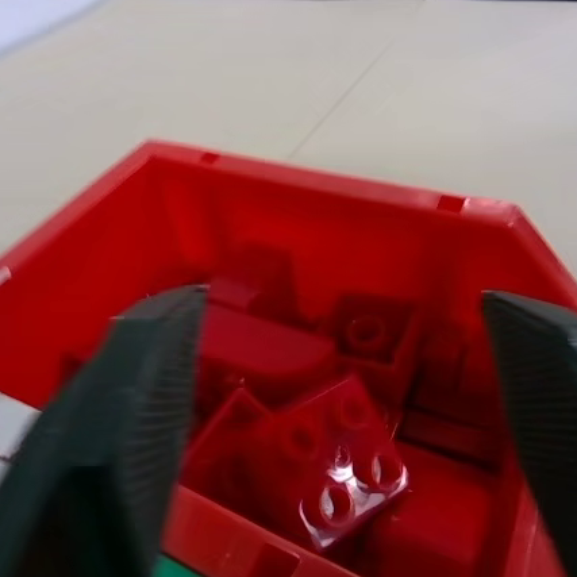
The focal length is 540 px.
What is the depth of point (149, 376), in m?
0.069
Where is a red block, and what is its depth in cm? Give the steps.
Pixel: (324, 466)
Edge pixels: (257, 505), (387, 432)
Apparent size = sqrt((387 - 257)^2 + (505 - 432)^2) = 149 px
Real size: about 4.1 cm
Depth = focal length * real size / apparent size = 540 * 4.1 / 149 = 14.9 cm
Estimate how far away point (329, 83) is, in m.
0.423
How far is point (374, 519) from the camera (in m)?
0.148
